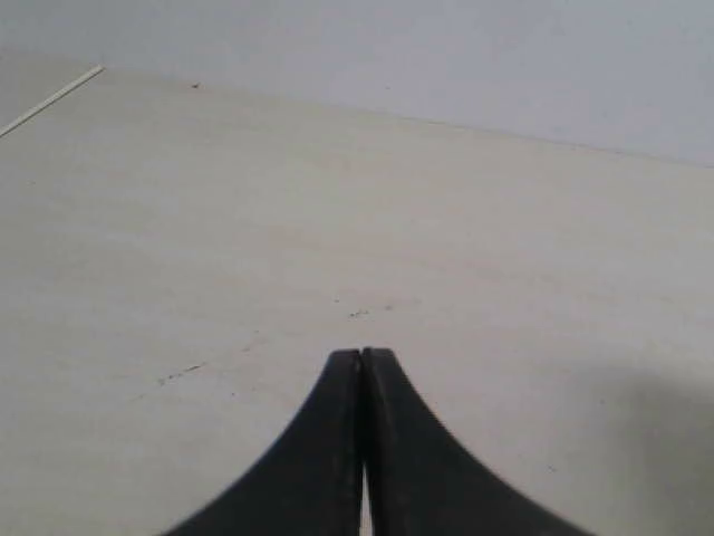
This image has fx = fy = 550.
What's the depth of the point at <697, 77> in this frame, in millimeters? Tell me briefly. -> Around 603 mm.
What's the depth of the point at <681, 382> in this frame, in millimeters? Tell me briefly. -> Around 367 mm.
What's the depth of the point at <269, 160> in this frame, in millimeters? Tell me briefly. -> Around 541 mm.
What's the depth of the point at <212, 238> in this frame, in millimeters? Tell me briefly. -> Around 428 mm.
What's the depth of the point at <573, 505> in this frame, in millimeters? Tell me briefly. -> Around 286 mm.
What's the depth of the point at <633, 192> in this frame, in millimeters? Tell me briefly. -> Around 581 mm.
